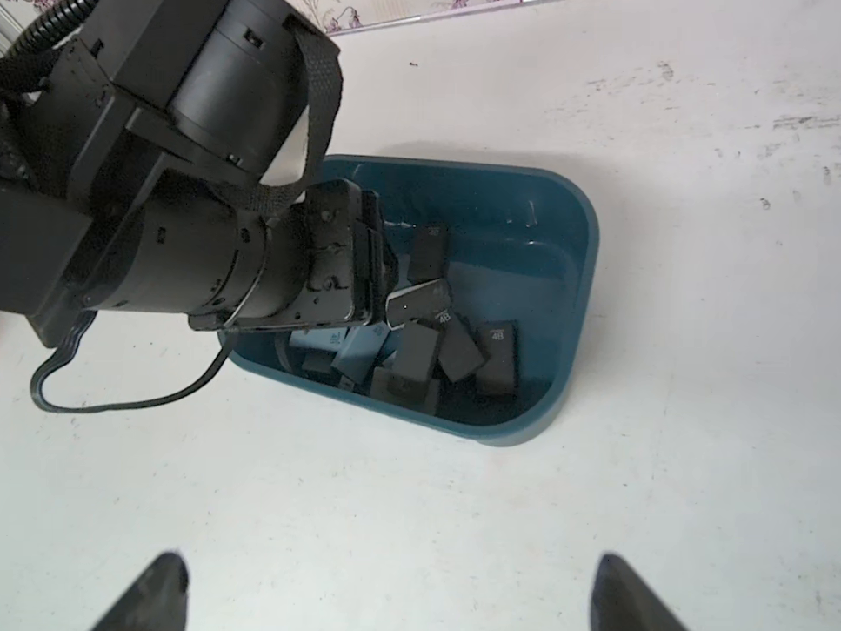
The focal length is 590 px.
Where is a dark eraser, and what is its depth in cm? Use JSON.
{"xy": [496, 378], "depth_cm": 37.1}
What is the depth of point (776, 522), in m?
0.30
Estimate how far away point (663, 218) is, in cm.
39.9
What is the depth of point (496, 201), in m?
0.41
